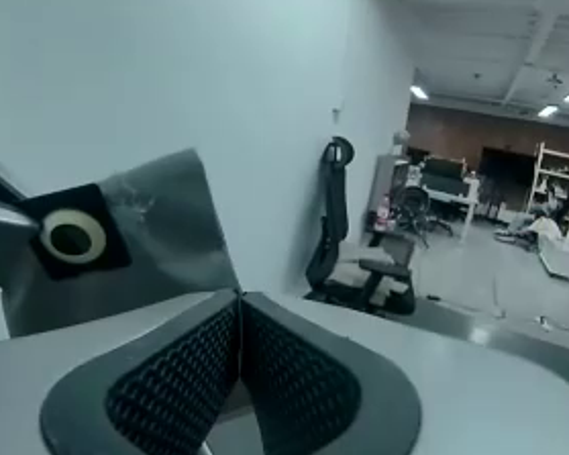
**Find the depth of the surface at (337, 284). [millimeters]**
roughly 1563 millimeters

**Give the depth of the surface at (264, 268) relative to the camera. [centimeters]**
roughly 153.4 centimeters

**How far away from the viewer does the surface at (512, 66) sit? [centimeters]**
roughly 330.8 centimeters

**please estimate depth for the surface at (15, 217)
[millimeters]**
roughly 197 millimeters

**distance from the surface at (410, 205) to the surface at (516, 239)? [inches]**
roughly 130.9 inches

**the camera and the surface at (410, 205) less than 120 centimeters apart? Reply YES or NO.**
NO

